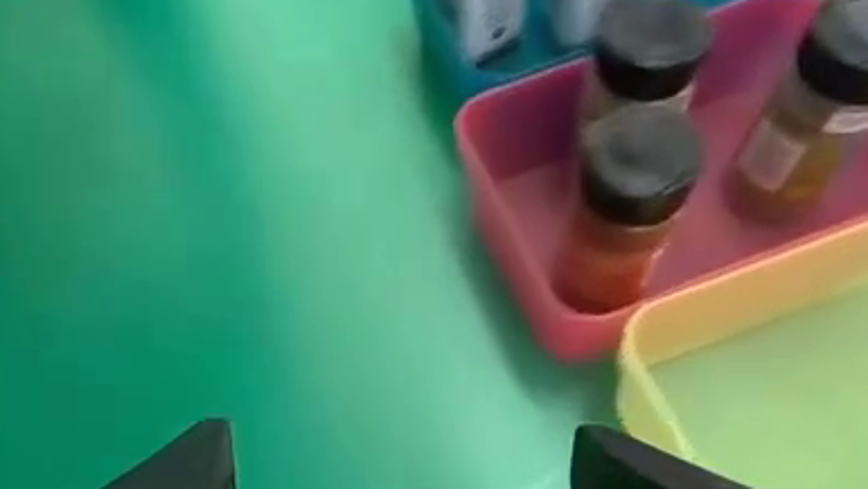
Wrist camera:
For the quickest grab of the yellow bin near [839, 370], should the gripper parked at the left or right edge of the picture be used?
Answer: right
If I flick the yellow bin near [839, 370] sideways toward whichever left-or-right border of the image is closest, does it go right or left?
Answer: right
